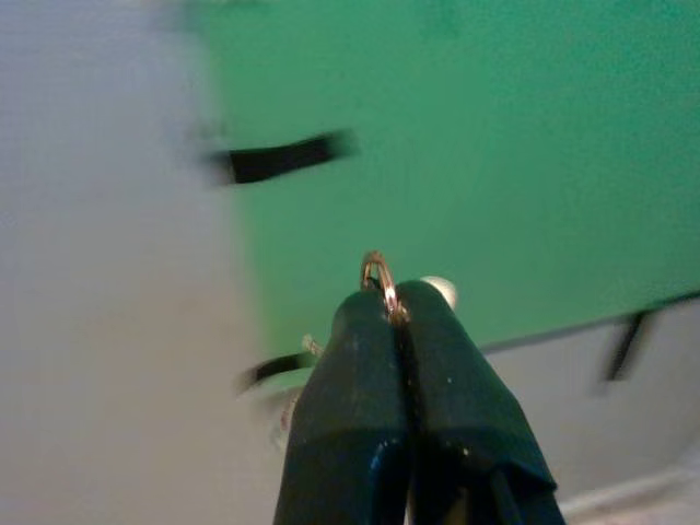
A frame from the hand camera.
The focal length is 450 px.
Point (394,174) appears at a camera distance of 0.221 metres.
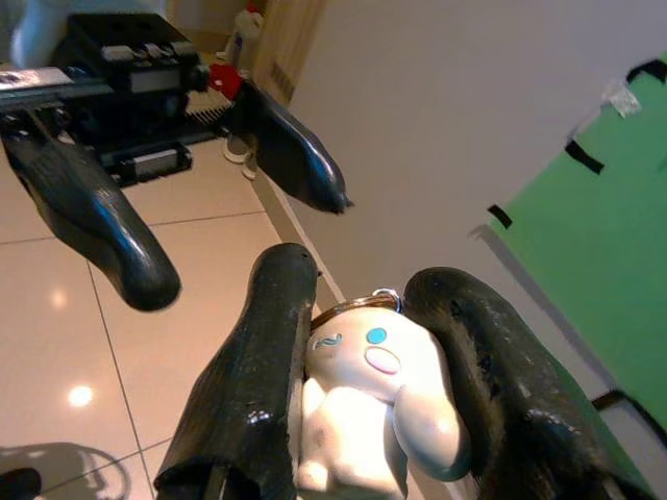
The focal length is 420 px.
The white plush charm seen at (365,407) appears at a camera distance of 0.073 metres.
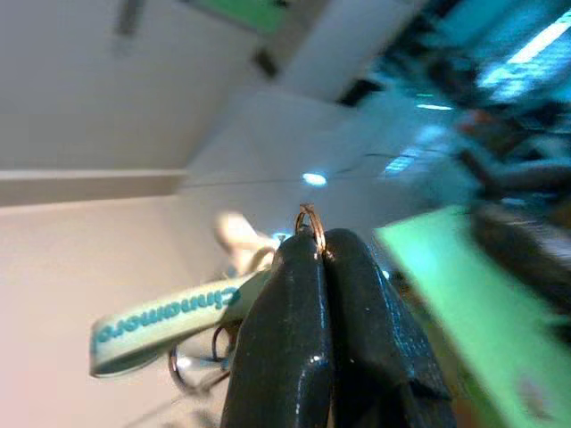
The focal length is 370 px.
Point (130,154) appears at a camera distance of 0.863 metres.
